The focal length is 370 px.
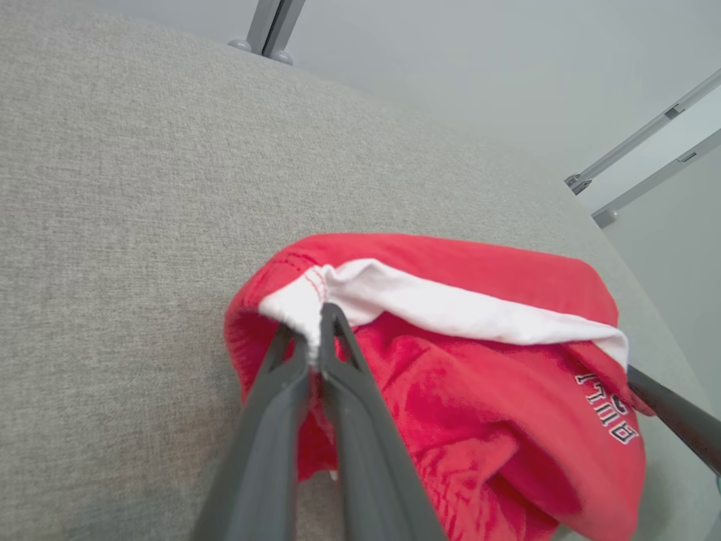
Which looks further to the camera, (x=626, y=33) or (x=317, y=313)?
(x=626, y=33)

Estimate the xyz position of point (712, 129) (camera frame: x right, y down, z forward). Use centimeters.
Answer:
(81.2, -32.5, 88.8)

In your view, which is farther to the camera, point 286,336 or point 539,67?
point 539,67

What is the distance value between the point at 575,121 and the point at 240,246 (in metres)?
1.007

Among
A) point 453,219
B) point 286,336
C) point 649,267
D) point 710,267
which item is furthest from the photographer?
point 649,267

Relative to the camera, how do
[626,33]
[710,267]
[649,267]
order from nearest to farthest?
[626,33] → [710,267] → [649,267]

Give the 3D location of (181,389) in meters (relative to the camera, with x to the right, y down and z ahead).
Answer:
(-0.064, 0.043, 0.128)

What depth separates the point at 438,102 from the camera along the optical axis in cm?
76.2

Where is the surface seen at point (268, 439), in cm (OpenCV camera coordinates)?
(-1.6, 2.9, 6.2)

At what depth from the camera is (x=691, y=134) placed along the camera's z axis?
3.017 ft

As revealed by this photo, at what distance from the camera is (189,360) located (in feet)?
0.441

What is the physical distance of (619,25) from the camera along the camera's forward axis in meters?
0.704

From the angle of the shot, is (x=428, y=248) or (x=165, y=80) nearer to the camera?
(x=428, y=248)

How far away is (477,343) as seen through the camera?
0.158 m

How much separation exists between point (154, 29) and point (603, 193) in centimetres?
114.9

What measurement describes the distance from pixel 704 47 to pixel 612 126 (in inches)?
8.93

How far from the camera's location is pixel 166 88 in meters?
0.209

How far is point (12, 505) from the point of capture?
0.293 ft

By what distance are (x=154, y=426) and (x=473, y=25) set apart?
74.1 cm

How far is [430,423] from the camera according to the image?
12.9 centimetres

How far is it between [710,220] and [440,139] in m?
0.834

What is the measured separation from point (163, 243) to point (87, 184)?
4.1cm

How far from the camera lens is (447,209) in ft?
1.027
